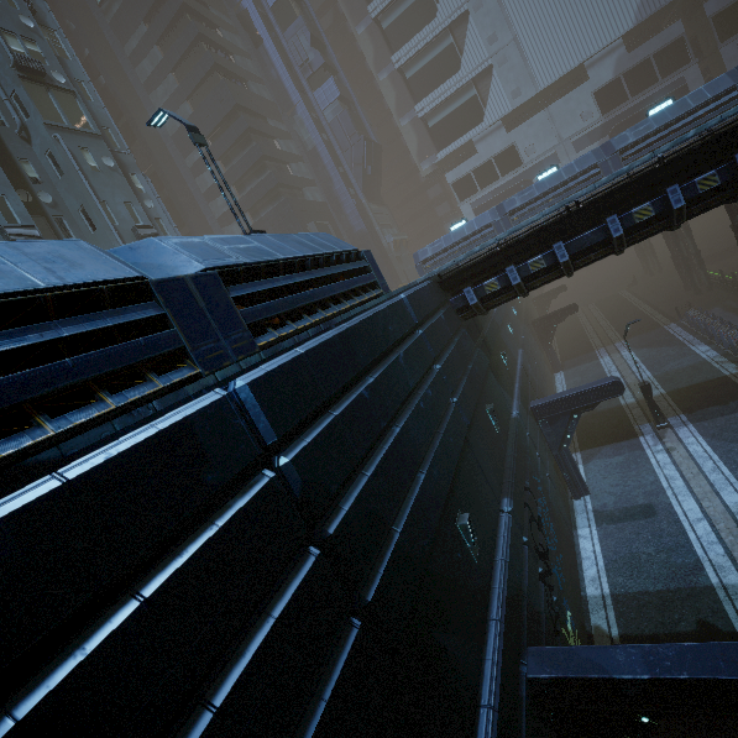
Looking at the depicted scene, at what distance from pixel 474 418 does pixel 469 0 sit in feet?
168

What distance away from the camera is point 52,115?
64.1 ft

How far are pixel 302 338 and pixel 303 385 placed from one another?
130cm

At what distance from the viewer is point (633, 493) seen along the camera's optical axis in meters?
17.0

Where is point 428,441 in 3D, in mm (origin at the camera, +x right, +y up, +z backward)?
(1092, -1357, -7375)

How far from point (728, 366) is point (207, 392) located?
93.1ft

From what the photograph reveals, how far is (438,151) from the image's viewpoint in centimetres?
4975

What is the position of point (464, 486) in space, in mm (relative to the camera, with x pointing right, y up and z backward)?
(2044, -2539, -8589)

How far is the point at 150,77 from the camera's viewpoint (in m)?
39.3

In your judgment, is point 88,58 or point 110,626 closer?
point 110,626

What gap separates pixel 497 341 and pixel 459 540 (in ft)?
41.4

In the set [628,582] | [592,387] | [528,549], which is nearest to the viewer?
[528,549]

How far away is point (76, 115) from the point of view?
2071cm

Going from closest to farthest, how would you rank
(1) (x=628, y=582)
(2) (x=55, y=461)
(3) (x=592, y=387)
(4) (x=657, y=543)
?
(2) (x=55, y=461) → (1) (x=628, y=582) → (4) (x=657, y=543) → (3) (x=592, y=387)

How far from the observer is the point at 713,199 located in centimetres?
982

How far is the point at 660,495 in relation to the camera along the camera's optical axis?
16.2 m

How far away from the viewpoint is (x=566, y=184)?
22752 mm

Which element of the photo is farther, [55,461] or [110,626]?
[55,461]

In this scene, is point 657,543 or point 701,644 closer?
point 701,644

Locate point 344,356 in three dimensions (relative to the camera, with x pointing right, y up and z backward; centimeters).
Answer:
(-38, 19, -599)

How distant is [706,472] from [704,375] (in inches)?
370

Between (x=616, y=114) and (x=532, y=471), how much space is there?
4443cm

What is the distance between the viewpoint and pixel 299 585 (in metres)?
3.73
